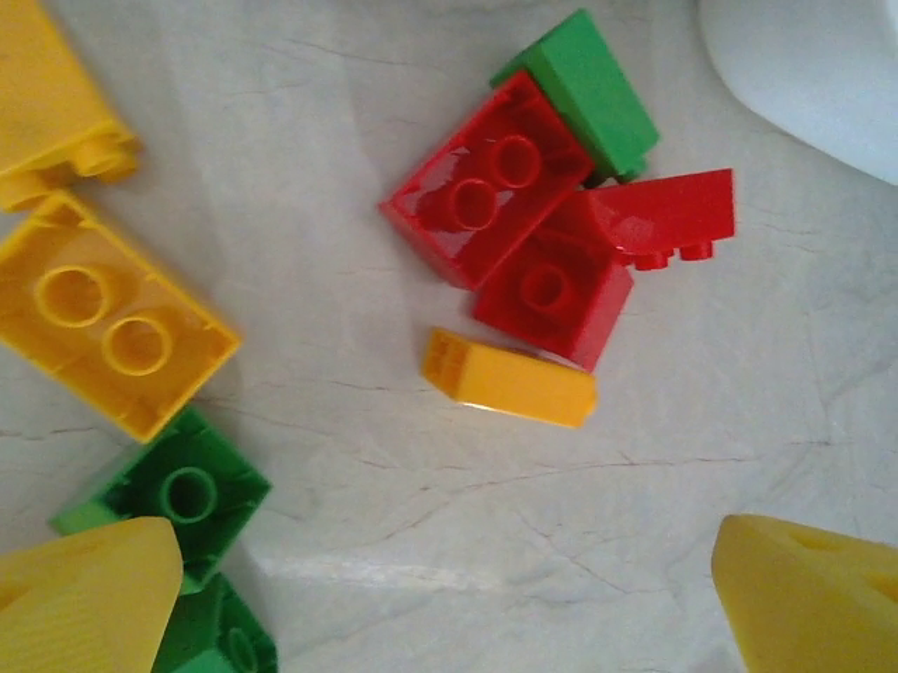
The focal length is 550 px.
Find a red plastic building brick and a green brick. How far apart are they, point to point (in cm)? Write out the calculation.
Red plastic building brick: pixel (474, 199), depth ≈ 14.1 cm
Green brick: pixel (571, 63), depth ≈ 13.1 cm
Gap across the image ≈ 3.8 cm
Depth gap = 14.1 − 13.1 = 1.0 cm
Total distance = √(gap across the image² + depth gap²) = √(3.8² + 1.0²) = 3.9 cm
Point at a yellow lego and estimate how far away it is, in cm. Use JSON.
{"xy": [91, 311], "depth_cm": 12.0}
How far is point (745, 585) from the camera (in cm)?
8.4
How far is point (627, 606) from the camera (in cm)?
20.4
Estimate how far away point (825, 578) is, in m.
0.068
